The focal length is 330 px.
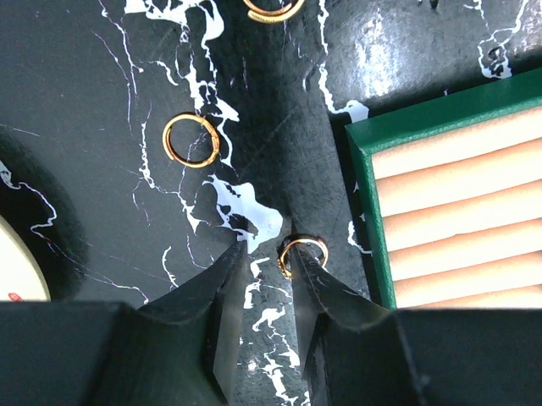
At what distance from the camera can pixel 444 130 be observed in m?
0.099

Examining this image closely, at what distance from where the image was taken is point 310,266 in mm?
110

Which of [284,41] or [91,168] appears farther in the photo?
[91,168]

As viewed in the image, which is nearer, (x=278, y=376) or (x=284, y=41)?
(x=284, y=41)

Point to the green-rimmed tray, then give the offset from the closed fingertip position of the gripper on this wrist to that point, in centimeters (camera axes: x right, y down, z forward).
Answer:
(377, 216), offset (3.9, -1.6, -3.4)

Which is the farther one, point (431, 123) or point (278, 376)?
point (278, 376)

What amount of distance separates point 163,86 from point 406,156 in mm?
86

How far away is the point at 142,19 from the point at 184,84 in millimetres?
23

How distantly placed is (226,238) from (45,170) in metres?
0.079

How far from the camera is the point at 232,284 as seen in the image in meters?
0.098

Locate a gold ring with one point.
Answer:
[292, 243]

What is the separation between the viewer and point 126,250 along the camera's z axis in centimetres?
15.3

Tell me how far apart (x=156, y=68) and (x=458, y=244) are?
129 mm

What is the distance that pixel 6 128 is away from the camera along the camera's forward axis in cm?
12.4

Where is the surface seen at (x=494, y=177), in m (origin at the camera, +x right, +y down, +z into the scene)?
(0.076, -0.010, 0.111)

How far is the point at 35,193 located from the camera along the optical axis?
138 millimetres

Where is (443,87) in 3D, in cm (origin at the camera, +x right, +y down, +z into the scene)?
(6.0, -4.2, 11.5)

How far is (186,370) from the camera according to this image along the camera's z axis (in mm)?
58

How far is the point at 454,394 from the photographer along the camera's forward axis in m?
0.029
